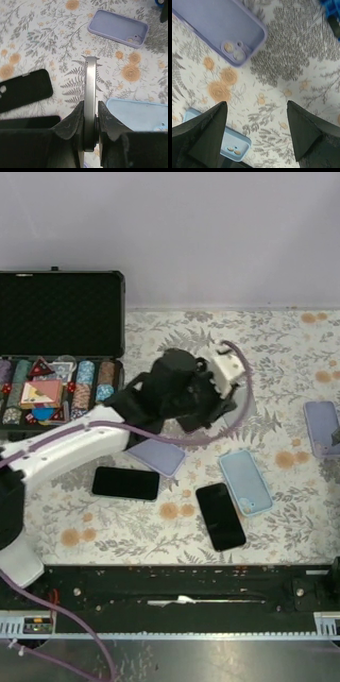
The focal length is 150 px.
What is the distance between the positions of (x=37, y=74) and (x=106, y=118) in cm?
31.5

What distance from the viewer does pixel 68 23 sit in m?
0.42

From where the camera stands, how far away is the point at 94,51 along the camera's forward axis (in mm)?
388

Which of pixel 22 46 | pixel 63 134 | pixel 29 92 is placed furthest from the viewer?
pixel 22 46

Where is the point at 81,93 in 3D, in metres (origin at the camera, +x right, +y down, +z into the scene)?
(-0.005, 0.024, 0.358)

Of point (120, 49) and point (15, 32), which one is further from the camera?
point (15, 32)

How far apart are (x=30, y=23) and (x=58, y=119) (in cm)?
28.6

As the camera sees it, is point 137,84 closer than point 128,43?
Yes

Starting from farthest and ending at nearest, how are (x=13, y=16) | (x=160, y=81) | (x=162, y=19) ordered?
1. (x=13, y=16)
2. (x=160, y=81)
3. (x=162, y=19)

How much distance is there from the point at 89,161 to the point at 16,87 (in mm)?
241

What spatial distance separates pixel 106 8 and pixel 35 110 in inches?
13.17

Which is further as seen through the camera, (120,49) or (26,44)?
(26,44)

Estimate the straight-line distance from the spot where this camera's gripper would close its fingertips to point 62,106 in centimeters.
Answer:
21.5

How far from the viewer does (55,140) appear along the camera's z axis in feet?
0.13

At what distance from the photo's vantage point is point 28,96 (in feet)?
1.20

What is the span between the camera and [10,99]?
0.37 metres

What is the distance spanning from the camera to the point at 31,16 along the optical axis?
1.461ft

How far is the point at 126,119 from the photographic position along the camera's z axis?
326 mm

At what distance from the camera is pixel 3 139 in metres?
0.03

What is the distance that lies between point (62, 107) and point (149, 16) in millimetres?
335

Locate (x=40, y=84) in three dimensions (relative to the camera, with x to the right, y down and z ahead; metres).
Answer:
(-0.105, 0.001, 0.371)

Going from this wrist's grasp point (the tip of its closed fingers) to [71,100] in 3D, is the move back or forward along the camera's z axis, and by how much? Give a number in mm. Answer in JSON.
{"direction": "forward", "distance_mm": 207}

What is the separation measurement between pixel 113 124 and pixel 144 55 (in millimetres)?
328

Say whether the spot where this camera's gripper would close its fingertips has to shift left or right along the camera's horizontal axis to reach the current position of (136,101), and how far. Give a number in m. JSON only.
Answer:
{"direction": "right", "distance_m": 0.111}

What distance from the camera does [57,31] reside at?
0.42 metres

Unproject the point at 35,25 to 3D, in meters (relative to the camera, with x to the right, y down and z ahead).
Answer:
(-0.134, -0.162, 0.433)

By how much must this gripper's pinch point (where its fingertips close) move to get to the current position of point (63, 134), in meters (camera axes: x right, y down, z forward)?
(-0.018, 0.004, -0.077)
